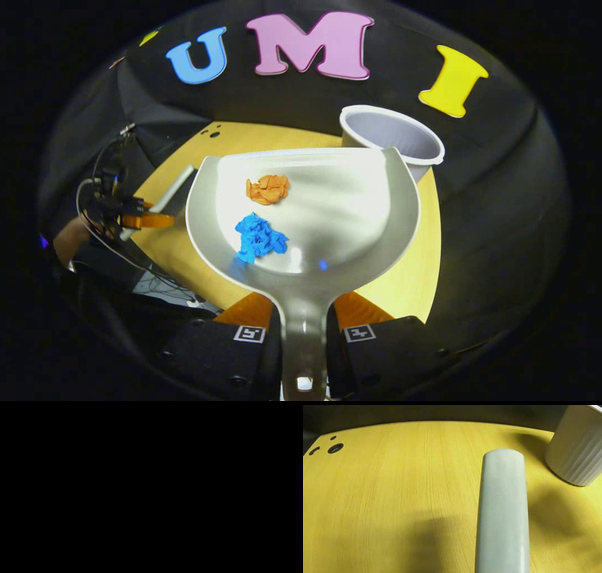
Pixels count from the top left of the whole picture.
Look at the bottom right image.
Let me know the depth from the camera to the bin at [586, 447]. 28.9 centimetres
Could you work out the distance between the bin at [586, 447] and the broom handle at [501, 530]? 33.6 centimetres
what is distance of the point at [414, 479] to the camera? 34.0 centimetres
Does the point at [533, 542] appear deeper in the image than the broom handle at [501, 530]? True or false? true
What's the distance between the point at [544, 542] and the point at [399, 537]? 23.0 centimetres
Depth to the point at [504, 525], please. 10.8 centimetres
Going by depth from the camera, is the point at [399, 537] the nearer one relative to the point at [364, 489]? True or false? true
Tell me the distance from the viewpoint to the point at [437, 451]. 41.1 centimetres
